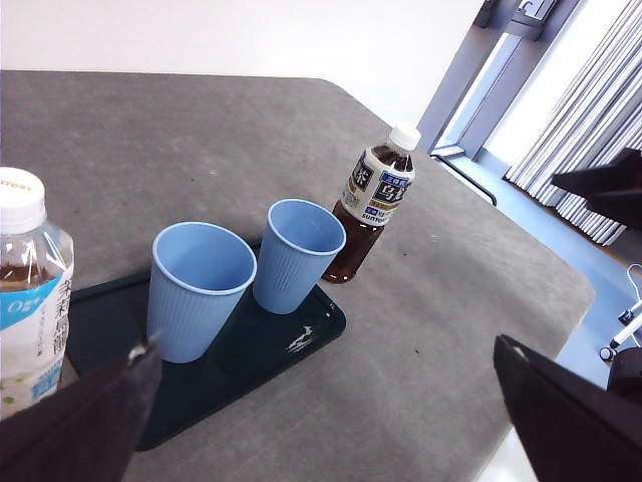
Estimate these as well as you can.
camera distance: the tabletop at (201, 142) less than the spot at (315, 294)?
No
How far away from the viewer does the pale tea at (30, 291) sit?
Looks like 22.1 cm.
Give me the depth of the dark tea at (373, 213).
51.9 cm.
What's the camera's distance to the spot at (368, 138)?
Around 99.8 cm.
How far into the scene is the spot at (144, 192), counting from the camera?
The depth is 57.5 cm.
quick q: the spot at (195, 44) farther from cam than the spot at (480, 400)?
Yes
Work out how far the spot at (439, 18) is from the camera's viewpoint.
The camera is 138.7 cm from the spot at (439, 18).
